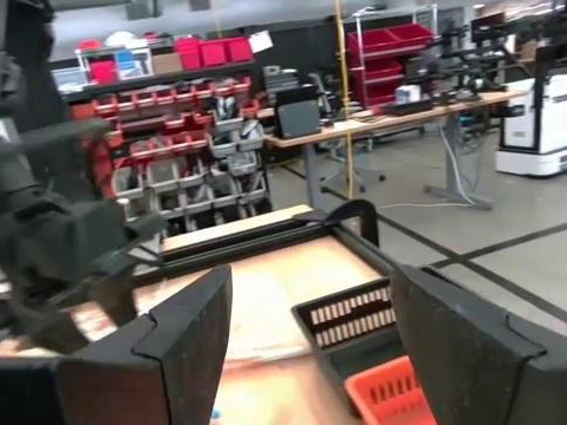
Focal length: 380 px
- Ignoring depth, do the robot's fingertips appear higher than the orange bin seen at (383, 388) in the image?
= yes
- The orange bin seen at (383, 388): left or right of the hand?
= right
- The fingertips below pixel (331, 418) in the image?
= no
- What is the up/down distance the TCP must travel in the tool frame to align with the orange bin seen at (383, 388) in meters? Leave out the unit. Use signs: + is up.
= -0.153
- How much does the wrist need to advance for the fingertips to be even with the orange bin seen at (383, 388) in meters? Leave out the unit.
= 0.112
